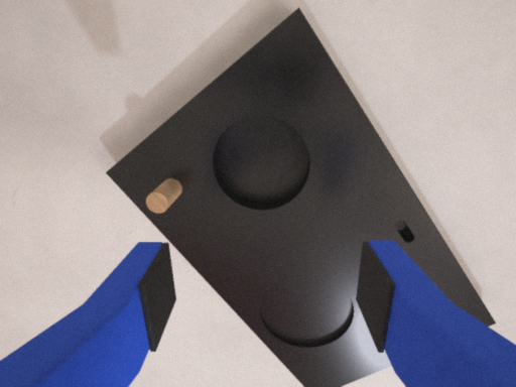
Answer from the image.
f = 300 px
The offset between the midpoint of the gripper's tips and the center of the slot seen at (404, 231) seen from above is 0.068 m.
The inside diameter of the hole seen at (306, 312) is 0.054 m.
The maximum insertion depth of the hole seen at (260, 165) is 0.010 m.
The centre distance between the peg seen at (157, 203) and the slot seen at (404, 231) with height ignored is 0.120 m.
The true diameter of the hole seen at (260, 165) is 0.048 m.
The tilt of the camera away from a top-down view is 22 degrees.
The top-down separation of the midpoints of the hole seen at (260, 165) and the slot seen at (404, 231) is 0.080 m.
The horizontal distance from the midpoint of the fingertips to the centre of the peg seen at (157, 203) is 0.052 m.
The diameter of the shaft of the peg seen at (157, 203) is 0.010 m.
